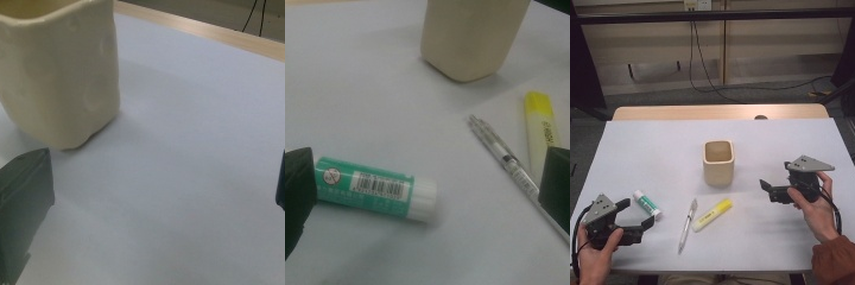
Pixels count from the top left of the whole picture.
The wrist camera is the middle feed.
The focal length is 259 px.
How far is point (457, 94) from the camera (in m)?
0.269
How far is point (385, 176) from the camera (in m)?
0.149
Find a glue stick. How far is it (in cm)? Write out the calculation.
Position in the image: (373, 189)
Opposite edges: (370, 209), (378, 169)
Apparent size = sqrt((378 - 370)^2 + (209 - 169)^2) = 41 px
Real size: about 2.3 cm
Depth = focal length * real size / apparent size = 259 * 2.3 / 41 = 14.5 cm
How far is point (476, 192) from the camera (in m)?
0.183
